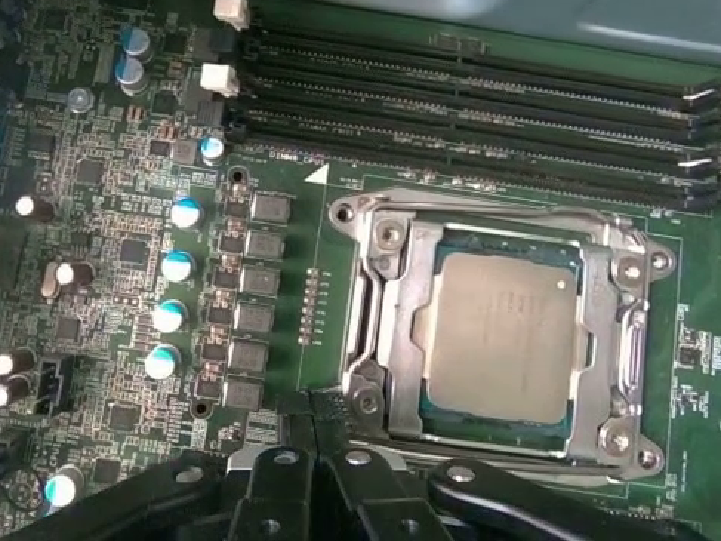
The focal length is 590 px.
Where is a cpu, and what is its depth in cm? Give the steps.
Location: (501, 341)
Opposite edges: (488, 419), (513, 258)
Size in pixels = sqrt((513 - 488)^2 + (419 - 258)^2) = 163 px
Real size ≈ 4.5 cm
Distance from the camera = focal length * real size / size in pixels = 590 * 4.5 / 163 = 16.3 cm
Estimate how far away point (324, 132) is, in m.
0.176
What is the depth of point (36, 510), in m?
0.158
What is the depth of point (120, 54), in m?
0.179
